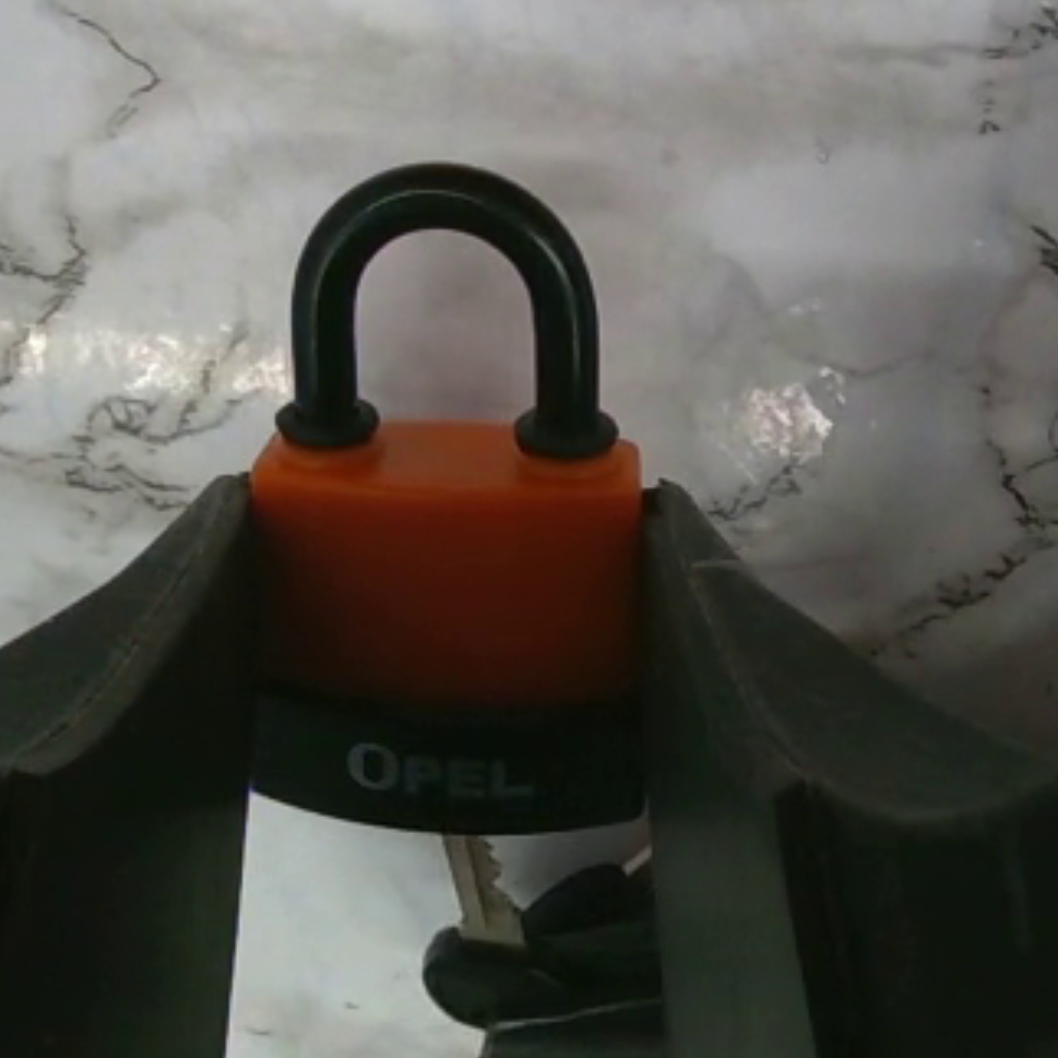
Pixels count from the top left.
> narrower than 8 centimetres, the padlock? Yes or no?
yes
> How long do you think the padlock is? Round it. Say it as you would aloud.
seven centimetres
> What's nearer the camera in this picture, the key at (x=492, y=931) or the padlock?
the padlock
